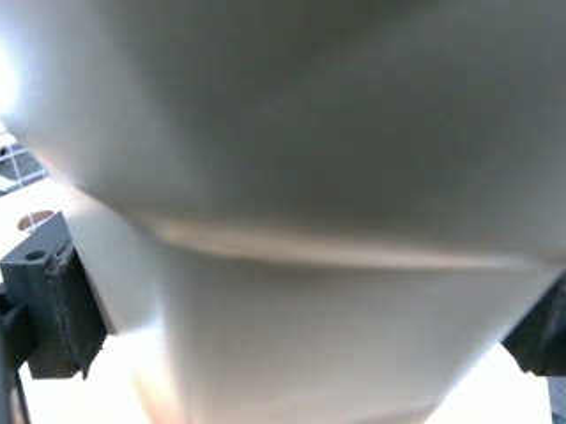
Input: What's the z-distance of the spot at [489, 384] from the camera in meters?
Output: 0.318 m
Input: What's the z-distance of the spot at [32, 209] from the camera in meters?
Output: 0.449 m
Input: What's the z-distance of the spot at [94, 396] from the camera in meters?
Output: 0.265 m
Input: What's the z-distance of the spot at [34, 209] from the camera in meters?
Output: 0.450 m
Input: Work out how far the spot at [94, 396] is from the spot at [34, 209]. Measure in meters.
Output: 0.284 m
